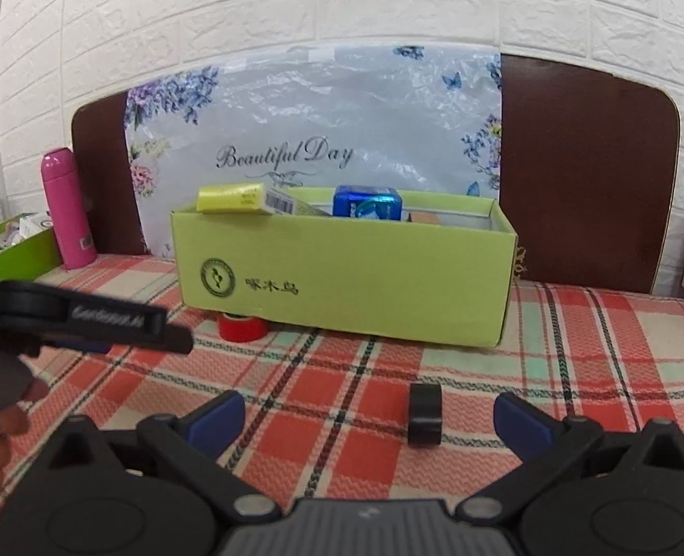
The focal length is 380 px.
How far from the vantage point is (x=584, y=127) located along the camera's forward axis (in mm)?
319

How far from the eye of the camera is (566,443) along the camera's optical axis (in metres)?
0.07

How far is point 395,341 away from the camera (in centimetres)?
30.5

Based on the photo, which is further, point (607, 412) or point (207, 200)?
point (207, 200)

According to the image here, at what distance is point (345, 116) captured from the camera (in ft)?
1.27

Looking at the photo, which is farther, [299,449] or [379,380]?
[379,380]

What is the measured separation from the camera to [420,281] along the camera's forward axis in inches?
10.47

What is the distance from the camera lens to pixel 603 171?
1.078 ft

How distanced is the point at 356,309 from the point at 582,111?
11.92 inches

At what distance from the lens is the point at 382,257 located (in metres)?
0.27

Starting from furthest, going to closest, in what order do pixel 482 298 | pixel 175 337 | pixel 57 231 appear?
pixel 57 231
pixel 482 298
pixel 175 337

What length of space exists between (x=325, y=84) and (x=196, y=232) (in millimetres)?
209

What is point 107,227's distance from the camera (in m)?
0.55

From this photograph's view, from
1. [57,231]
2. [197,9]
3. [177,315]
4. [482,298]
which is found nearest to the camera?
[482,298]

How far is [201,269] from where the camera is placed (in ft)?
1.04

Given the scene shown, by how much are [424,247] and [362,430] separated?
125 millimetres

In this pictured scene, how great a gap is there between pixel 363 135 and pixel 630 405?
352 millimetres

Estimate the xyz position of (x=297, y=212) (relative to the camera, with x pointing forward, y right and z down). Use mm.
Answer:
(308, -36, -53)

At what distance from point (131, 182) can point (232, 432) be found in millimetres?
510

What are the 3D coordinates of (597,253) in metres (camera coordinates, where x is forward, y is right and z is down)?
(0.362, 0.280, -0.031)

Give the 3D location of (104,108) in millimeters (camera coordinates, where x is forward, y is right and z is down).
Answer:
(473, -366, -261)

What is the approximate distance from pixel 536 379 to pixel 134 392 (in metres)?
0.30

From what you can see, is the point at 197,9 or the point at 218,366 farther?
the point at 197,9
